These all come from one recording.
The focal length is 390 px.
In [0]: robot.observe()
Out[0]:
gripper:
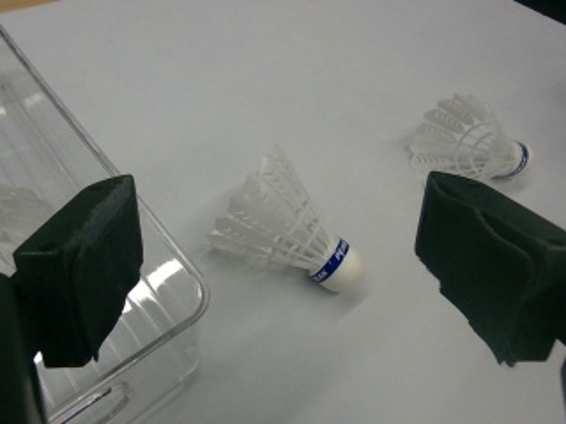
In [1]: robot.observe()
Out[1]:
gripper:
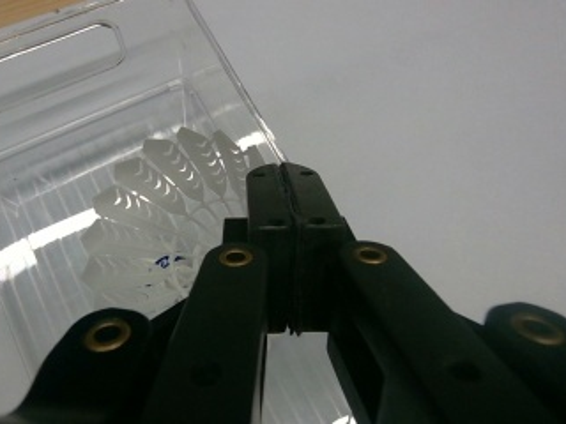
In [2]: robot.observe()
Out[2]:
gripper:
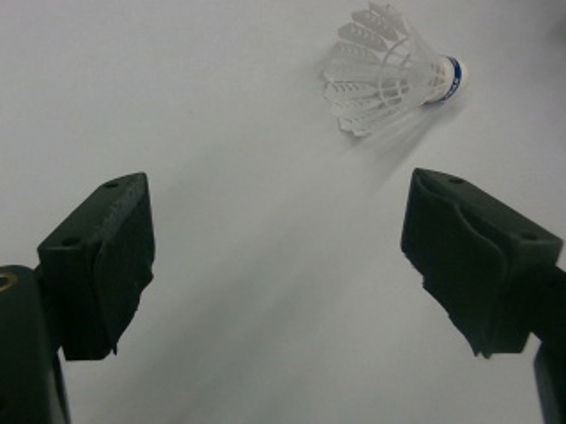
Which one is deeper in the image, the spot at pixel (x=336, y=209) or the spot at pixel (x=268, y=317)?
The spot at pixel (x=336, y=209).
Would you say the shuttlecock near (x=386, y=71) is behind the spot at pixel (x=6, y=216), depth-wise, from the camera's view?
Yes.
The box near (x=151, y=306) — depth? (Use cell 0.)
18.8cm.
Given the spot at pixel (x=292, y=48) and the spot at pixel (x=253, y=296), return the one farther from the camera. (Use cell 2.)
The spot at pixel (x=292, y=48).
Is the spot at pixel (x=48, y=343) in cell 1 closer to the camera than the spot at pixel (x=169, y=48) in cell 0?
Yes.
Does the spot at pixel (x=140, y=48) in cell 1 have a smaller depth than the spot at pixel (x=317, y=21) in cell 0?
Yes.
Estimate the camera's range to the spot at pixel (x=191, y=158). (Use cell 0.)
25.1cm.
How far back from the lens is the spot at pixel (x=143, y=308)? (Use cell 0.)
18.7cm.
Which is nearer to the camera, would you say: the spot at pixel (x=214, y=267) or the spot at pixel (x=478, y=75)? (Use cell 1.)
The spot at pixel (x=214, y=267).
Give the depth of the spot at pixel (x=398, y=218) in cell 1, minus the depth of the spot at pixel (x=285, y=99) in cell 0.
-5.8cm.
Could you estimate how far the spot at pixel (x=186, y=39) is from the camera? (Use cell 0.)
33.2cm.
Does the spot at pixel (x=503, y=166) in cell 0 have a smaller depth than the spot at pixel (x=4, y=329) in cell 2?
No.
